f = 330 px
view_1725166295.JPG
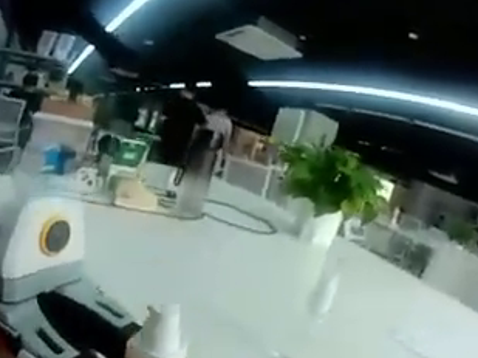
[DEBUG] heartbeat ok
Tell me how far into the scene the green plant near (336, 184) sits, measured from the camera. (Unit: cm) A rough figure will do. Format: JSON {"result_cm": 90}
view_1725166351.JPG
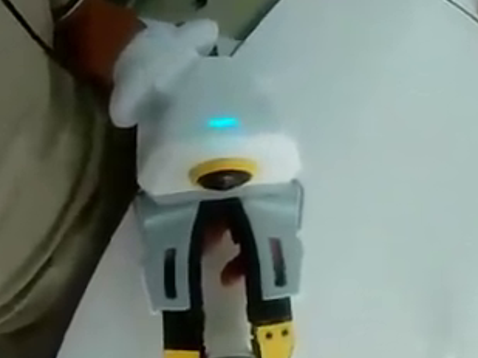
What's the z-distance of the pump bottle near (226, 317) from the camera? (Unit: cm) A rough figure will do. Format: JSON {"result_cm": 22}
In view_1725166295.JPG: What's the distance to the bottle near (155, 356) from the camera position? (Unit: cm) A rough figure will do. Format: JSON {"result_cm": 14}
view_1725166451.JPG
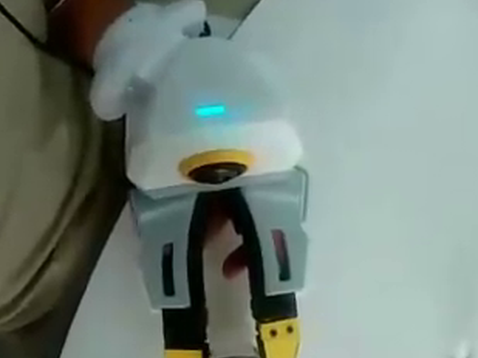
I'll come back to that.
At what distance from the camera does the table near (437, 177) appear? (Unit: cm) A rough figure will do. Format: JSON {"result_cm": 25}
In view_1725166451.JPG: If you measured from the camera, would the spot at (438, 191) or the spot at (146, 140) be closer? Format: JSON {"result": "spot at (146, 140)"}
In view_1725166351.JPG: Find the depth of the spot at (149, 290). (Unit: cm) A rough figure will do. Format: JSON {"result_cm": 16}
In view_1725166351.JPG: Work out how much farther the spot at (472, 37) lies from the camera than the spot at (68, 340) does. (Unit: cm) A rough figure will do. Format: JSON {"result_cm": 17}
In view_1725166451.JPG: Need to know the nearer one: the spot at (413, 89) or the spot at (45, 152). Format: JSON {"result": "spot at (45, 152)"}
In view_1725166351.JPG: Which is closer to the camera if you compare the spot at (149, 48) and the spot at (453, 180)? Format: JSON {"result": "spot at (149, 48)"}
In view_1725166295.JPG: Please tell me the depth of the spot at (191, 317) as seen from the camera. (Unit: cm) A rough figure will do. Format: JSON {"result_cm": 37}
